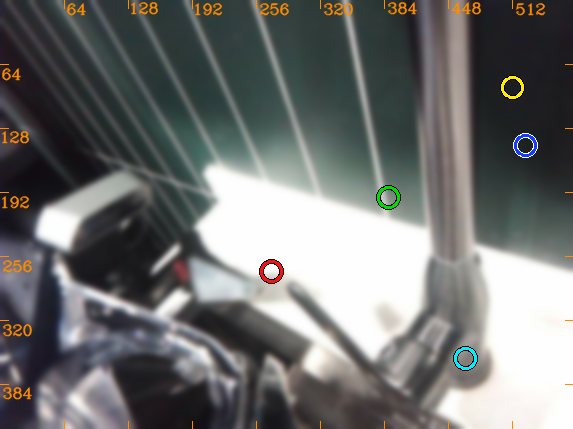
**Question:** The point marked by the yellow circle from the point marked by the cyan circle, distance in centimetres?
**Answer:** 16.5 centimetres

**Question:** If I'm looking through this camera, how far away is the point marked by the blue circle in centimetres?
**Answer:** 24.3 centimetres

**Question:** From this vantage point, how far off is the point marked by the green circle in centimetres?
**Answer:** 35.3 centimetres

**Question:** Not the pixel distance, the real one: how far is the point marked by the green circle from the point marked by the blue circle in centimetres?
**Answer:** 12.6 centimetres

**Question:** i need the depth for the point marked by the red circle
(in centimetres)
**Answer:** 44.6 centimetres

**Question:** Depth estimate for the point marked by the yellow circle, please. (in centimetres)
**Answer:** 22.4 centimetres

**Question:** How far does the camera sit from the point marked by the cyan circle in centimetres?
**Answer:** 25.7 centimetres

